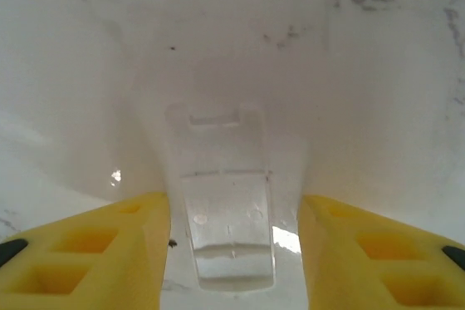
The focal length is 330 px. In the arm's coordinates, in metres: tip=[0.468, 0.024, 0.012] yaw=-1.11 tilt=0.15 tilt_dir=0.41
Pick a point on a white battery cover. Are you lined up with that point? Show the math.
White battery cover: pixel (229, 222)
Going straight down, the gripper lands at: (235, 210)
Error right in the picture ≈ -0.002 m
Error up in the picture ≈ -0.004 m
Picture right, in the arm's axes = (cos(yaw), sin(yaw)) = (cos(-1.11), sin(-1.11)) = (0.445, -0.896)
Picture up, in the arm's axes = (-sin(yaw), cos(yaw)) = (0.896, 0.445)
Move = error right * picture right + error up * picture up = -0.002 * (0.445, -0.896) + (-0.004) * (0.896, 0.445) = (-0.004, 0.000) m
Goal = tip + move = (0.468, 0.024) + (-0.004, 0.000) = (0.464, 0.024) m
Distance to move = sqrt((-0.004)^2 + 0.000^2) = 0.004 m
Lined up (within 0.02 m)? 0.004 < 0.02, so yes
